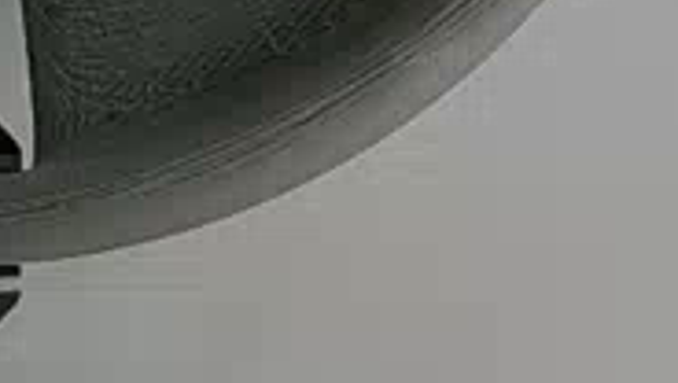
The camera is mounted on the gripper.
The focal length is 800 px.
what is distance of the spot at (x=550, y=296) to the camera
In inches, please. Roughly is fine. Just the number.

13

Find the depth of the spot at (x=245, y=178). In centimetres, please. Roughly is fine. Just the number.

13

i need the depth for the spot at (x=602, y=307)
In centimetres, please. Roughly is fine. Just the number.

32

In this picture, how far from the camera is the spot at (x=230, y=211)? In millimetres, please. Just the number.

131

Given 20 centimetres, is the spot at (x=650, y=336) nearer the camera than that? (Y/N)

N

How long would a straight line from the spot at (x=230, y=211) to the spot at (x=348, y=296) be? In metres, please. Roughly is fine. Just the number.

0.20

